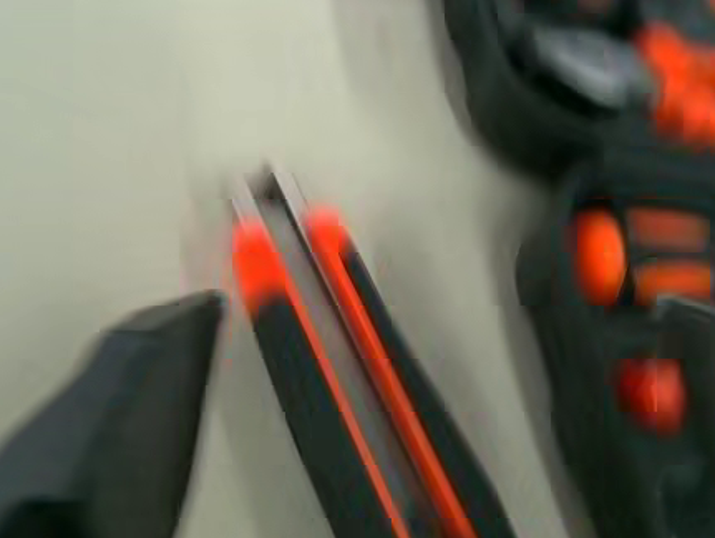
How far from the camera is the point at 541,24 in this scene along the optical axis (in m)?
0.21

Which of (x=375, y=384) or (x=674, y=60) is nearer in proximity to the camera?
(x=375, y=384)

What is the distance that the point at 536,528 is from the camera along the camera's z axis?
15.4 cm

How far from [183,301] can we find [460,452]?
2.82 inches

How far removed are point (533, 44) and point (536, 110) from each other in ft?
0.09

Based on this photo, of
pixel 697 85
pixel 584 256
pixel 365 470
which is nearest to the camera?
pixel 365 470

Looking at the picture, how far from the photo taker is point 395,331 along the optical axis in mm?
147

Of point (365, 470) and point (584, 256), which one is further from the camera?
point (584, 256)

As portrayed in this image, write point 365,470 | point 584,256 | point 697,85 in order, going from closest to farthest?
point 365,470 < point 584,256 < point 697,85

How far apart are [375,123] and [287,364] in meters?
0.08

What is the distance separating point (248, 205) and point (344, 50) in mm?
67

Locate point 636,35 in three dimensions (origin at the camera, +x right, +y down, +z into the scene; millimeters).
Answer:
(100, -84, 230)

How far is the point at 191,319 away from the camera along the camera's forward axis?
0.09 metres

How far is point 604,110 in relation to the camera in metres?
0.20

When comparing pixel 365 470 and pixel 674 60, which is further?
pixel 674 60

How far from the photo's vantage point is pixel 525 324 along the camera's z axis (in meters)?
0.18

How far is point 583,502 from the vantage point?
159mm

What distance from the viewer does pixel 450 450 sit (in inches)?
5.39

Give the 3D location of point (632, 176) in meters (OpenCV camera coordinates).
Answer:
(0.081, -0.027, 0.188)

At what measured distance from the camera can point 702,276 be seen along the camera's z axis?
0.19m

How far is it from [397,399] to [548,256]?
0.06 m

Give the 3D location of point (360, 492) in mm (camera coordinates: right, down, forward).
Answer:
(1, 44, 127)

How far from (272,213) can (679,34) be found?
0.17 m
